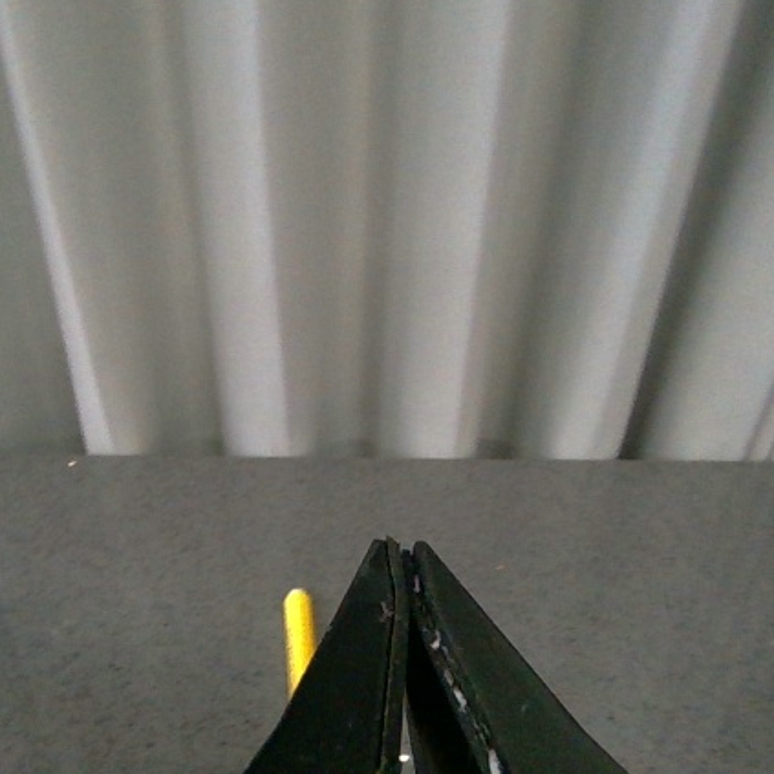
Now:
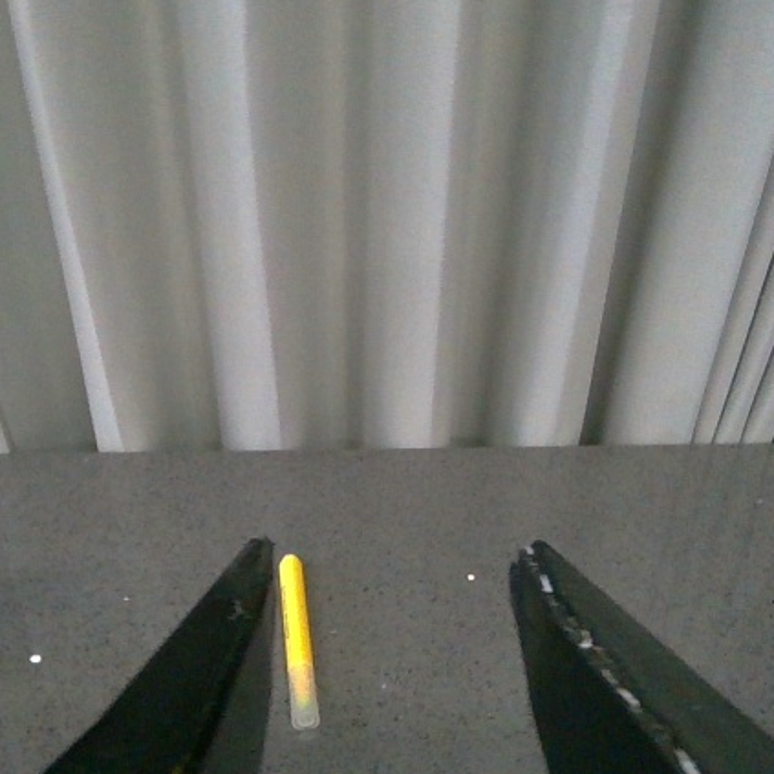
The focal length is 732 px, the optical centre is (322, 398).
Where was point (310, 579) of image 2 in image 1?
[319, 617]
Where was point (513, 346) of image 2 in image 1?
[550, 348]
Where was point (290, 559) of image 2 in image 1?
[296, 593]
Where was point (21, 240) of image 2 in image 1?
out of view
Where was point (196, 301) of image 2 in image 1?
[197, 290]
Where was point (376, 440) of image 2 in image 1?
[394, 447]
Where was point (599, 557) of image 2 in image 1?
[647, 598]
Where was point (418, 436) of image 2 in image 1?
[441, 444]
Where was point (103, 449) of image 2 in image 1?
[91, 451]
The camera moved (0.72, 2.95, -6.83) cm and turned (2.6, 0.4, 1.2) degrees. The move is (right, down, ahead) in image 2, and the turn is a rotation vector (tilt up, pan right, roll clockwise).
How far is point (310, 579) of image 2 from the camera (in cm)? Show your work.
Match in image 1: (319, 617)
Lens distortion: small
With the camera's turn undone = (319, 617) rotated by (-2.6, -0.4, -1.2) degrees = (319, 654)
Disparity in y = 654 − 579 = 75 px
Pixels from centre = 654 − 398 = 256 px
Depth = (focal length × move down − pixels from centre × move ahead) / disparity = (732 × 2.95 − 256 × (-6.83)) / 75 = (2159.4 − (-1748.48)) / 75 = 3907.88 / 75 = 52.1 cm
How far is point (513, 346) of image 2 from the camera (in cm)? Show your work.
Match in image 1: (550, 348)
Lens distortion: small
With the camera's turn undone = (550, 348) rotated by (-2.6, -0.4, -1.2) degrees = (543, 377)
Disparity in y = 377 − 346 = 31 px
Pixels from centre = 377 − 398 = -21 px
Depth = (focal length × move down − pixels from centre × move ahead) / disparity = (732 × 2.95 − (-21) × (-6.83)) / 31 = (2159.4 − 143.43) / 31 = 2015.97 / 31 = 65.0 cm
